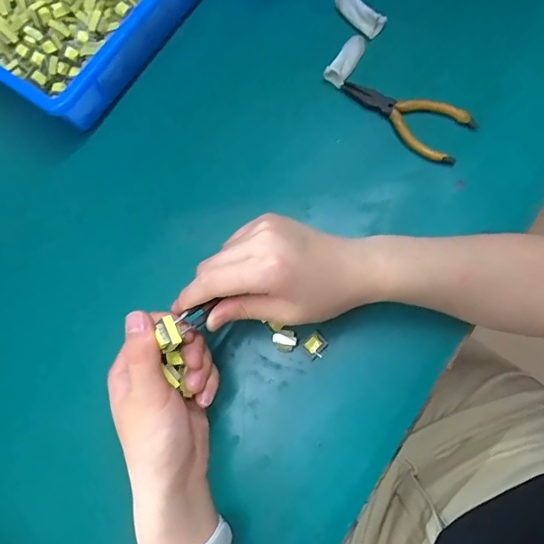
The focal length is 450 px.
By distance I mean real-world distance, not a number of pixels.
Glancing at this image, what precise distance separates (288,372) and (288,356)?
0.54 inches

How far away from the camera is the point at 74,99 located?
39.7cm

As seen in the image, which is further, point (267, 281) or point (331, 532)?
point (331, 532)

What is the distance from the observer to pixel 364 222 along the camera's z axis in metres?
0.414

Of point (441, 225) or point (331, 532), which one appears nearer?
point (331, 532)

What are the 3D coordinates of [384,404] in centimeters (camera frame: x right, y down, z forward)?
(9.5, 11.1, 37.5)

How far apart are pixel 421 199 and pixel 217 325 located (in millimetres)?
231

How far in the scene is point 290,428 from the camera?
0.364 m

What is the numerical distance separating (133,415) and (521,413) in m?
0.391

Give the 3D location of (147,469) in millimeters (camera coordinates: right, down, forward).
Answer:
(-78, 124, 280)

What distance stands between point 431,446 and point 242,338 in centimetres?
25.0

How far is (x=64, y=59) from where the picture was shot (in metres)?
0.433

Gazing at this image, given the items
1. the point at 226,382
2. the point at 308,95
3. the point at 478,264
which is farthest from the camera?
the point at 308,95

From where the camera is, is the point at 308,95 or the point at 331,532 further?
the point at 308,95

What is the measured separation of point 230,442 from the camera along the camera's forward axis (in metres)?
0.358

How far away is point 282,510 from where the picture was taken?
1.145ft

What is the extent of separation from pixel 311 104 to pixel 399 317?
22.6cm

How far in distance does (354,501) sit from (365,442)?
4.6cm

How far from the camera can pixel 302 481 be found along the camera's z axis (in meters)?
0.354

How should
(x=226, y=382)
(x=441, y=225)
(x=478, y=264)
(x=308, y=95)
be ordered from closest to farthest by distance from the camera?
1. (x=478, y=264)
2. (x=226, y=382)
3. (x=441, y=225)
4. (x=308, y=95)

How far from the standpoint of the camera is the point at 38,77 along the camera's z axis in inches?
16.86

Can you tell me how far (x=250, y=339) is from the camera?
1.277 ft

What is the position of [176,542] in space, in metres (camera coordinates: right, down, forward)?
(-0.060, 0.171, 0.283)
